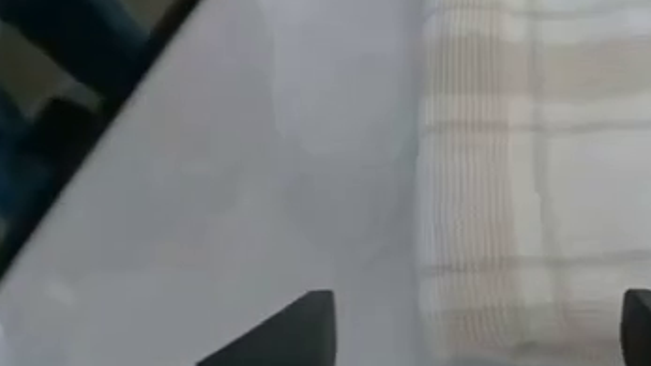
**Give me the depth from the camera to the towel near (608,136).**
Somewhere near 165 mm.

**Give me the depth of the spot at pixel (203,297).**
Somewhere near 196 mm.

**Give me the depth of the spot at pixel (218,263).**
Somewhere near 199 mm.

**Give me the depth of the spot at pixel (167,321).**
Somewhere near 198 mm.

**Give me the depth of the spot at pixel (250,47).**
Somewhere near 228 mm.

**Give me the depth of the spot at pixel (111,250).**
Somewhere near 217 mm.

